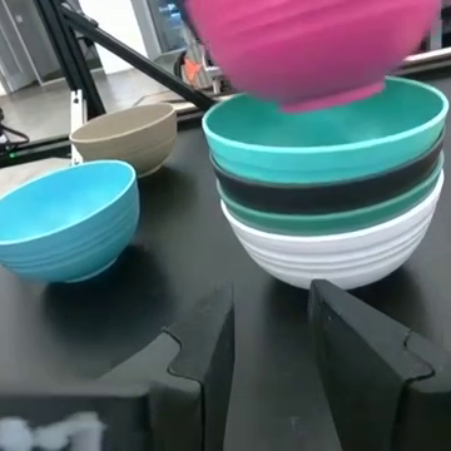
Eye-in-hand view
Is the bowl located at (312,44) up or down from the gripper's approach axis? up
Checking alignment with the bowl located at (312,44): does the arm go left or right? right
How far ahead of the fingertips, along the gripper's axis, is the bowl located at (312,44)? approximately 111 mm
